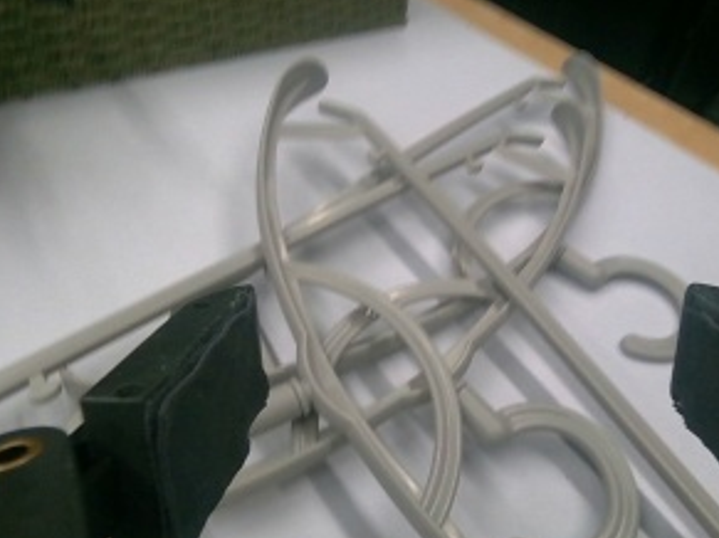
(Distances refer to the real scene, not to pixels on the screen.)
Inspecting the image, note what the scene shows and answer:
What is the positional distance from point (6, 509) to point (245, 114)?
359mm

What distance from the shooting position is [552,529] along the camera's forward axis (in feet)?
0.601

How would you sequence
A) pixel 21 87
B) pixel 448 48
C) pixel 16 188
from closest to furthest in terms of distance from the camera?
1. pixel 16 188
2. pixel 21 87
3. pixel 448 48

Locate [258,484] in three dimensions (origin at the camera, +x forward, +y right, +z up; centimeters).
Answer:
(18.3, -3.3, -7.3)

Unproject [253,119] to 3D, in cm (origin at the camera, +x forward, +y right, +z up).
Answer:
(38.3, -7.2, 10.3)

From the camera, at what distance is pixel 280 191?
325mm

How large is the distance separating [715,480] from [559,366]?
7.4 centimetres

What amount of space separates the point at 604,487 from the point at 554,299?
9.8 cm

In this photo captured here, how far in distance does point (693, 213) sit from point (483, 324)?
7.45 inches

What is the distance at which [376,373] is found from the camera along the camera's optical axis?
23.2 centimetres

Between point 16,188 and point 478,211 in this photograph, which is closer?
point 478,211

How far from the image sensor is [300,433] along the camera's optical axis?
0.631 feet

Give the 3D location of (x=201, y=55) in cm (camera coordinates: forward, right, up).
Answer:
(43.3, -12.0, 16.5)

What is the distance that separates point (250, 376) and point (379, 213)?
0.751ft

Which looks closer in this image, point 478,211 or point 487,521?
point 487,521

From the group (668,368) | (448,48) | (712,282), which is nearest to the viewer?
(668,368)

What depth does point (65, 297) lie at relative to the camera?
10.38 inches

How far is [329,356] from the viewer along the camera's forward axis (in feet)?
0.693

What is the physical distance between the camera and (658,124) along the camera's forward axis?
17.25 inches

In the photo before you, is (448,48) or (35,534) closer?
(35,534)

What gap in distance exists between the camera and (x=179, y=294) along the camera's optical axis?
229mm

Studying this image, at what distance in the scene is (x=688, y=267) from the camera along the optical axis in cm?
28.2
